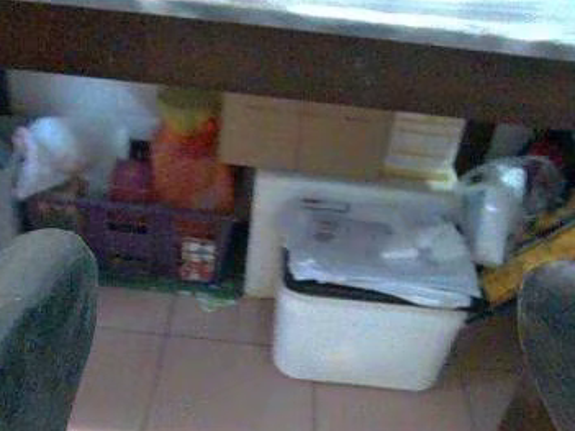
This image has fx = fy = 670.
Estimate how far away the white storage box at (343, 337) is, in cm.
111.5
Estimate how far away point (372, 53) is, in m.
0.630
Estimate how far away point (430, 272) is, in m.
1.052
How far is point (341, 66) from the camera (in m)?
0.639
